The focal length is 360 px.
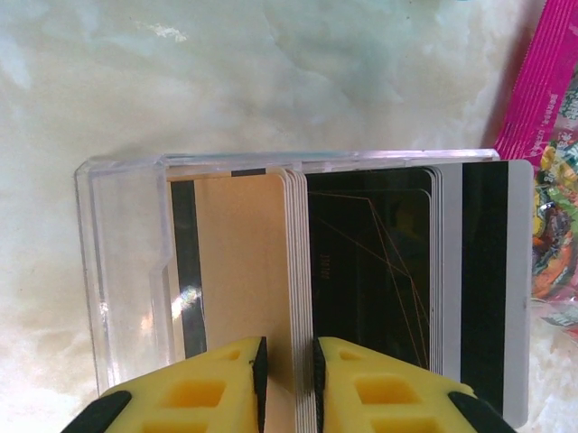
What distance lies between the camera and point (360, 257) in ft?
0.374

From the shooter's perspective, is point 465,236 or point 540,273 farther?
point 540,273

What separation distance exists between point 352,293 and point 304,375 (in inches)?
1.37

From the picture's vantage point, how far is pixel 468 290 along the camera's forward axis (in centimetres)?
11.5

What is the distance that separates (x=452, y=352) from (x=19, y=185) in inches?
5.69

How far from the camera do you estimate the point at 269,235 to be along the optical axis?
8.7cm

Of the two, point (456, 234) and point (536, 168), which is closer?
point (456, 234)

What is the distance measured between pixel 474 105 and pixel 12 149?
0.217 meters

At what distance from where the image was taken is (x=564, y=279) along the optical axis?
0.653ft

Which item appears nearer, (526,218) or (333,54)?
(526,218)

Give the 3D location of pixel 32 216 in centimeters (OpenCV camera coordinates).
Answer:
(-7.8, -0.1, 10.6)

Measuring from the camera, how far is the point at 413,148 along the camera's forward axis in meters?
0.181

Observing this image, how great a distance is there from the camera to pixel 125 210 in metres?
0.119

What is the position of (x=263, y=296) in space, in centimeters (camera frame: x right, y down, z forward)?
(-0.7, 2.0, 9.2)

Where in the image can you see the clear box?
[126, 271]

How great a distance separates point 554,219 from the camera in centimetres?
19.8

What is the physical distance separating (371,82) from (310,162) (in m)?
0.052

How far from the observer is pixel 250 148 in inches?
5.45
